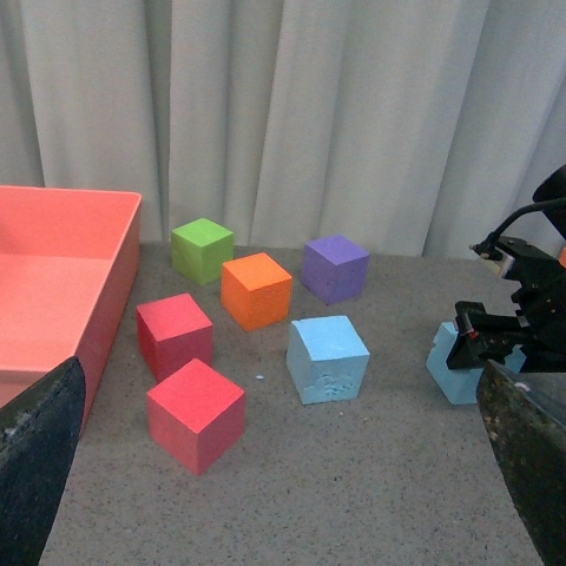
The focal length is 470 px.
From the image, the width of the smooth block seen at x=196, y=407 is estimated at 81 millimetres.
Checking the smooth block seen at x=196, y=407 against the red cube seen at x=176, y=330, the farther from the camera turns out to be the red cube.
